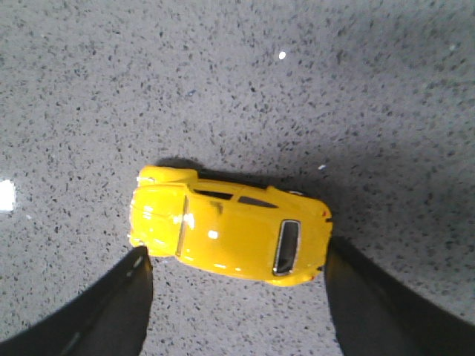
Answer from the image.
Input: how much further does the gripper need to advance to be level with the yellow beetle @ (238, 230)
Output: Around 1.9 in to go.
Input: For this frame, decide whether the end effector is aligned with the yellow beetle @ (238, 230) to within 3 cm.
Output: yes
